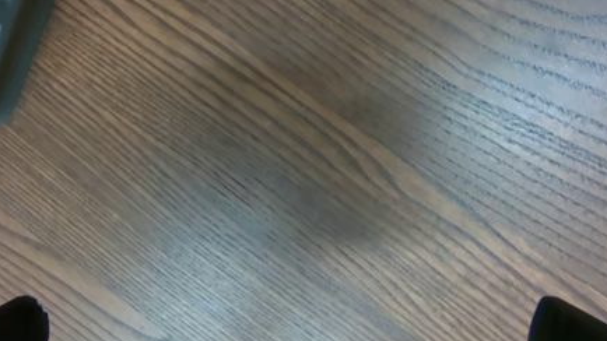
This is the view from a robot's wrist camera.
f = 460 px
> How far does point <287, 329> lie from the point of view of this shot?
25.5cm.
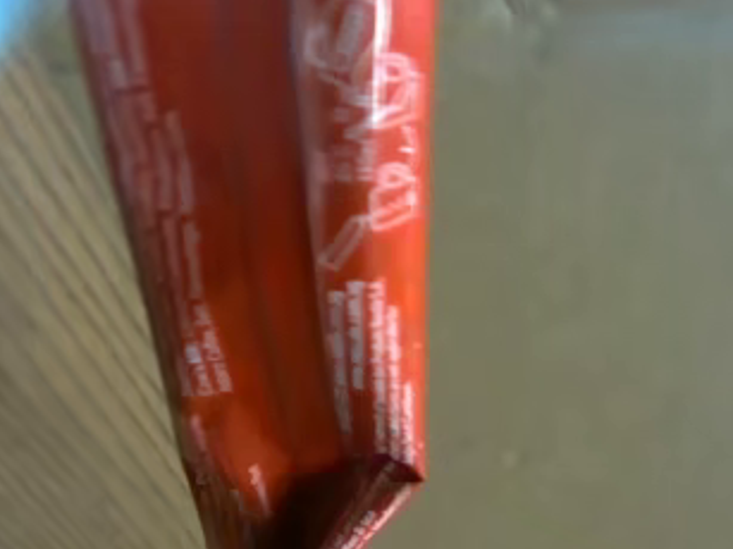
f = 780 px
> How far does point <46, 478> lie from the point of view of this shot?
16.9cm.
